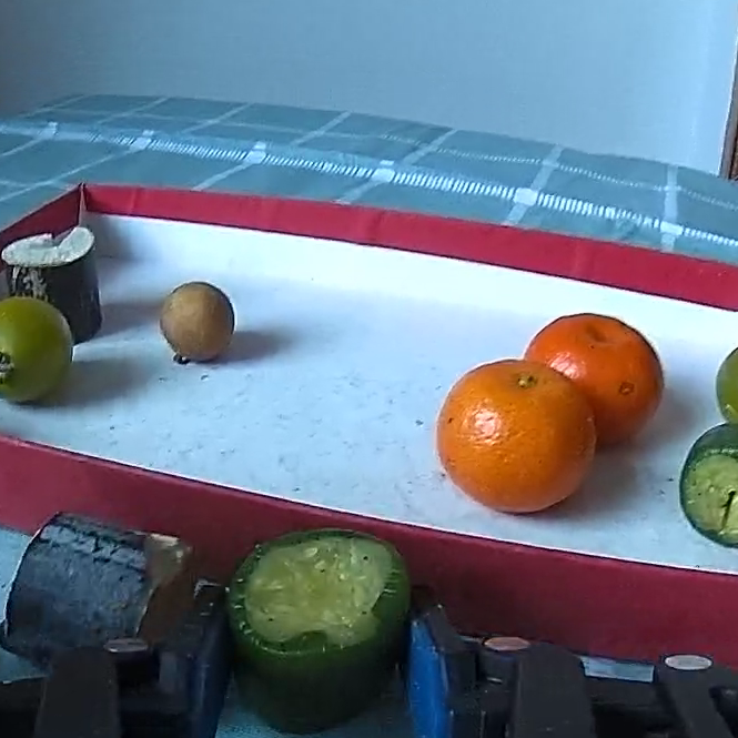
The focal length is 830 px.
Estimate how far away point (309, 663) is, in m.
0.121
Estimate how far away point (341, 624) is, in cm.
12.4
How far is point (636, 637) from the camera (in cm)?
16.9
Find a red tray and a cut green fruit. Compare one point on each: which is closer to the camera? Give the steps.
Red tray: pixel (363, 312), depth: about 32.2 cm
Cut green fruit: pixel (320, 602), depth: about 12.7 cm
Compare the depths: 12.7 < 32.2
Answer: cut green fruit
